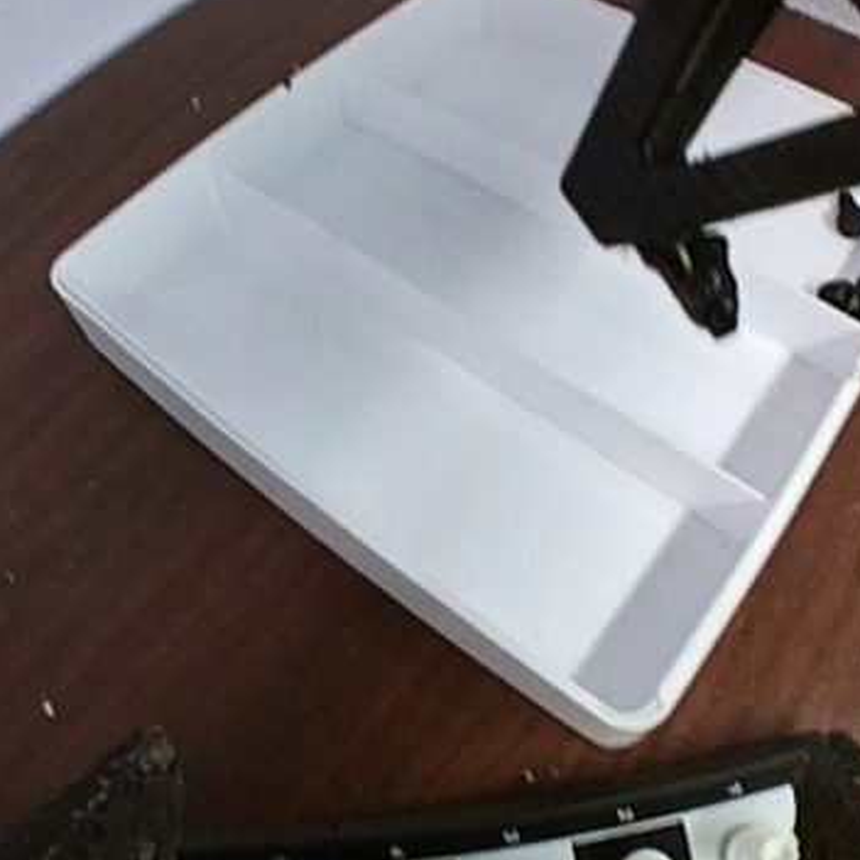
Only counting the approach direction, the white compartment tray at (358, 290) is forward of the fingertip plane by 0.236 meters.
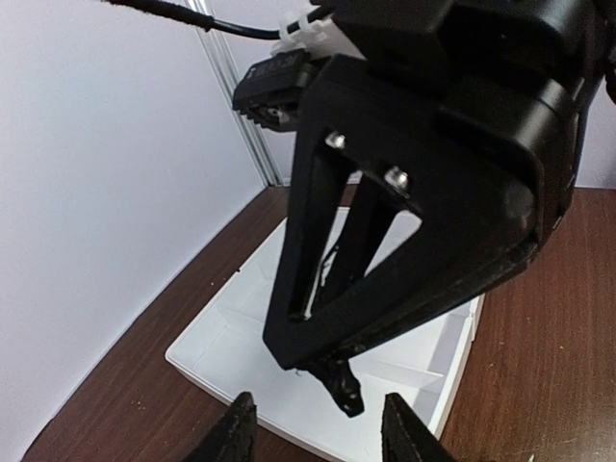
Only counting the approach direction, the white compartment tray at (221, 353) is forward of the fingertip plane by 0.187 meters.
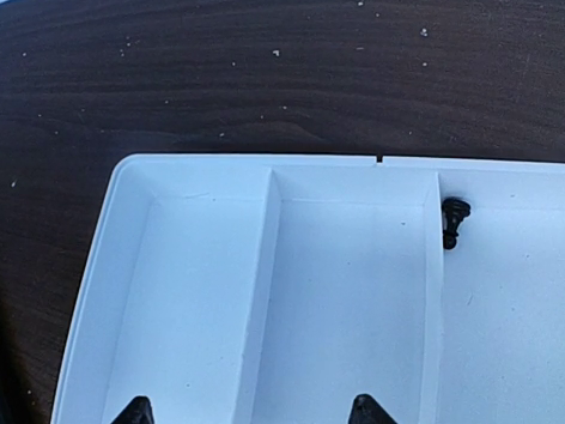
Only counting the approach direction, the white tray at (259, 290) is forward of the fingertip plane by 0.092 meters.
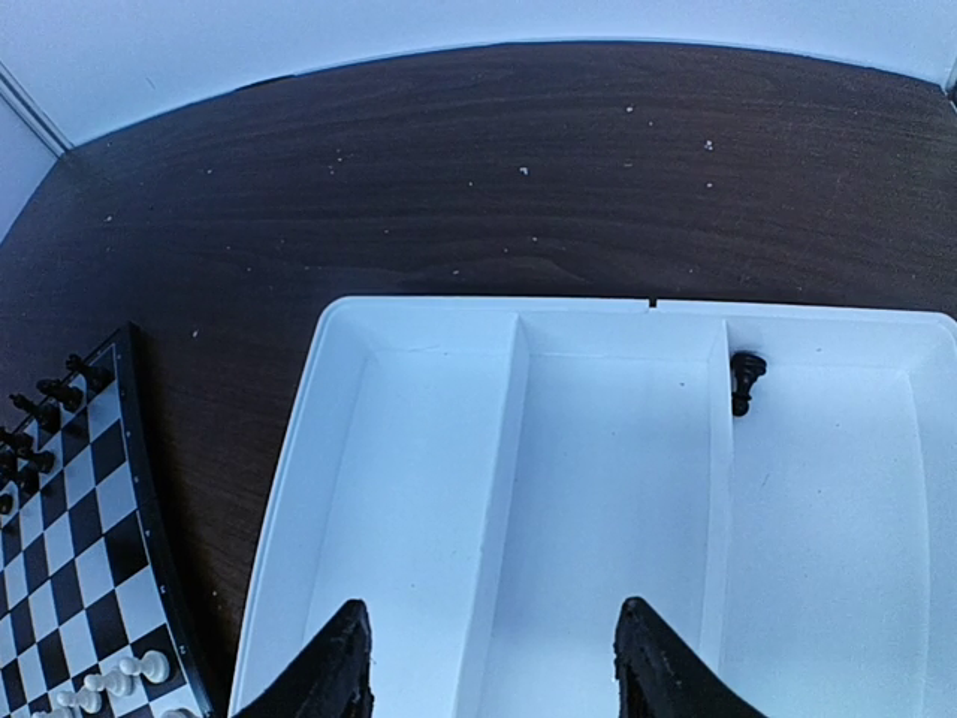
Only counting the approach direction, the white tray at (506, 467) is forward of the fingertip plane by 0.094 meters.
